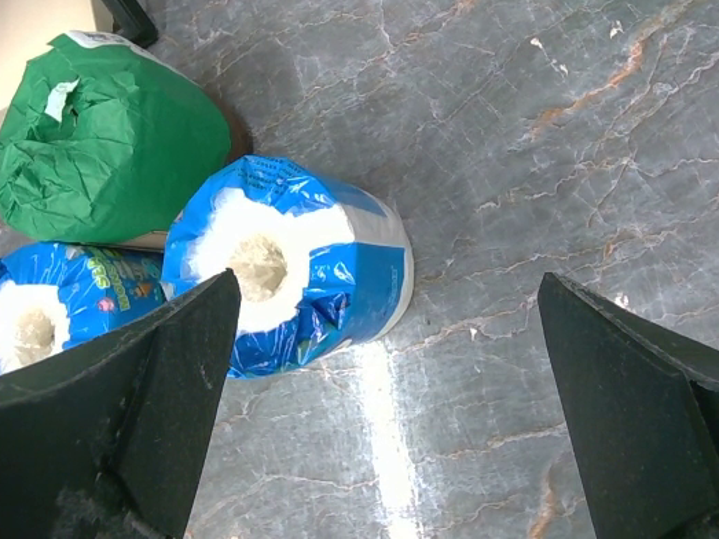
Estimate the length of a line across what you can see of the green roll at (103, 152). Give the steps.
Real size ≈ 11.6 cm
Endpoints: (54, 239), (156, 60)
Size in pixels = √((156 - 54)² + (239 - 60)²) = 206 px
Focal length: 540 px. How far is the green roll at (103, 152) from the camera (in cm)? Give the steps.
Depth = focal length × real size / size in pixels = 540 × 11.6 / 206 = 30.4 cm
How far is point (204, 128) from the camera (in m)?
0.34
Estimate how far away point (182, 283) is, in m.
0.28
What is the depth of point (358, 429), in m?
0.35
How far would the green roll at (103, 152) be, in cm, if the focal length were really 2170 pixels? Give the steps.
Depth = focal length × real size / size in pixels = 2170 × 11.6 / 206 = 122.2 cm
